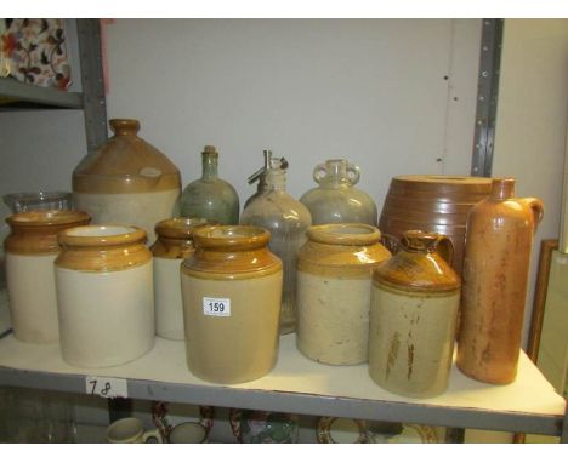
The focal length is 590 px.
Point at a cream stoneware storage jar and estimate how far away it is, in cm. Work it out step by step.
Location: (231, 304)
Opposite edges: (229, 382), (232, 227)
Size in the image = √((232 − 229)² + (382 − 227)²) = 155 px
True size ≈ 23.0 cm
Depth = focal length × true size / size in the image = 590 × 23.0 / 155 = 87.5 cm
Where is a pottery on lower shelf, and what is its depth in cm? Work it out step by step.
Location: (414, 319)
Opposite edges: (408, 395), (420, 232)
Size in the image = √((420 − 408)² + (395 − 232)²) = 163 px
True size ≈ 23.7 cm
Depth = focal length × true size / size in the image = 590 × 23.7 / 163 = 85.8 cm
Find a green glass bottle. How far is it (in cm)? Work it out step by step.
Location: (210, 194)
Opposite edges: (204, 148), (220, 223)
Size in the image = √((220 − 204)² + (223 − 148)²) = 77 px
True size ≈ 14.9 cm
Depth = focal length × true size / size in the image = 590 × 14.9 / 77 = 114.2 cm
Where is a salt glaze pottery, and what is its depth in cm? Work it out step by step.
Location: (497, 283)
Opposite edges: (484, 379), (509, 178)
Size in the image = √((509 − 484)² + (379 − 178)²) = 203 px
True size ≈ 29.7 cm
Depth = focal length × true size / size in the image = 590 × 29.7 / 203 = 86.3 cm
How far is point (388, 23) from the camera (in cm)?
121.1
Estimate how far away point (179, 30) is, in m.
1.273
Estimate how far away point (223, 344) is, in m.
0.873
